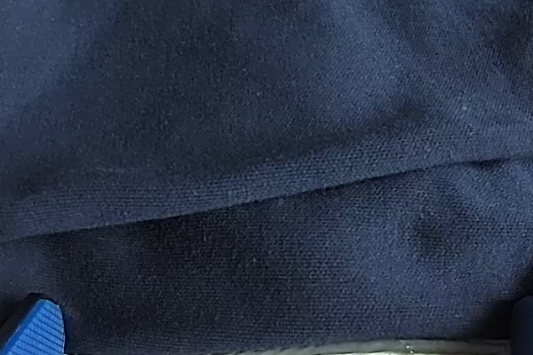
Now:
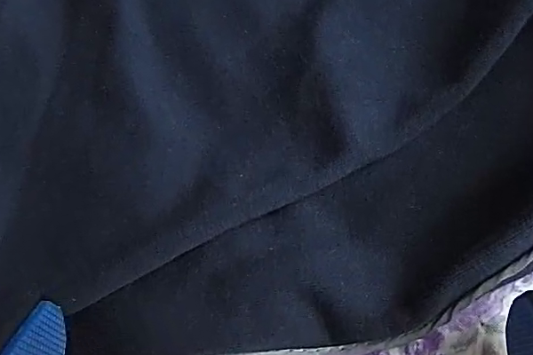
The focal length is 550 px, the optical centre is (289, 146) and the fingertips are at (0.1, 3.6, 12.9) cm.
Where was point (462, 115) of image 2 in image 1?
out of view
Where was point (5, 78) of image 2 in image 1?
out of view
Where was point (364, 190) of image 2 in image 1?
out of view
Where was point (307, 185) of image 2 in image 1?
out of view
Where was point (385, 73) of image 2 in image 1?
out of view
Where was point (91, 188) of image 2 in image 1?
[226, 65]
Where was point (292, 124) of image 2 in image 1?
[512, 79]
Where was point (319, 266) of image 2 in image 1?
[531, 239]
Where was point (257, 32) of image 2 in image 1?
out of view
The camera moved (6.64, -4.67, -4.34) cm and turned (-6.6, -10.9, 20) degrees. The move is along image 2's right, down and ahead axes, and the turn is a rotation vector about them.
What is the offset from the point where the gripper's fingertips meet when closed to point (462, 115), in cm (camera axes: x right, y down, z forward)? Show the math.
Same point in image 1: out of view, so can't triangulate
Estimated depth ≈ 14.4 cm
Right of the camera ≈ 4.7 cm
Down from the camera ≈ -0.8 cm
From the fingertips = (right, down, depth) − fingertips = (4.7, -0.8, 14.4) − (0.1, 3.6, 12.9) = (4.6, -4.4, 1.5) cm
Is that point where the fingertips would close? no
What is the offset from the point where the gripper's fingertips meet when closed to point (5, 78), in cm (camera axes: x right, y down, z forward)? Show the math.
Same point in image 1: out of view, so can't triangulate
Estimated depth ≈ 21.8 cm
Right of the camera ≈ -12.5 cm
Down from the camera ≈ -3.0 cm
From the fingertips = (right, down, depth) − fingertips = (-12.5, -3.0, 21.8) − (0.1, 3.6, 12.9) = (-12.6, -6.6, 8.9) cm
Is that point where the fingertips would close? no
